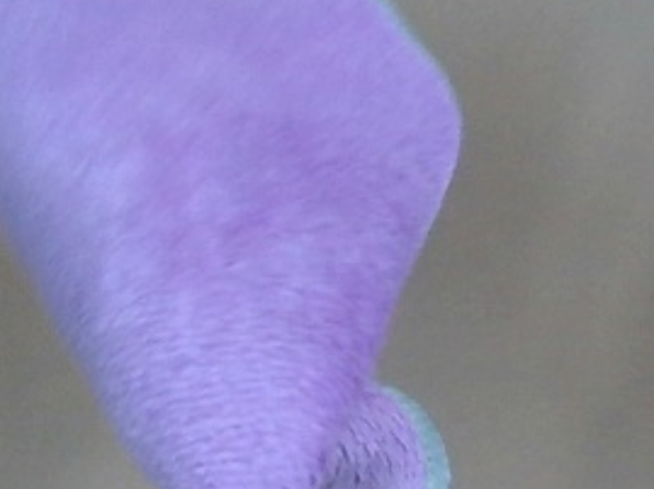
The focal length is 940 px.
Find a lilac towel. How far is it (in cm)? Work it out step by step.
Location: (200, 127)
Opposite edges: (44, 301), (433, 65)
Size in the image = √((433 − 44)² + (301 − 65)²) = 455 px
Actual size ≈ 9.5 cm
Depth = focal length × actual size ÷ size in the image = 940 × 9.5 ÷ 455 = 19.6 cm
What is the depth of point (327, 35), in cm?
20.5
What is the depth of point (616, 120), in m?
0.525
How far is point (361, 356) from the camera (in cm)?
16.0
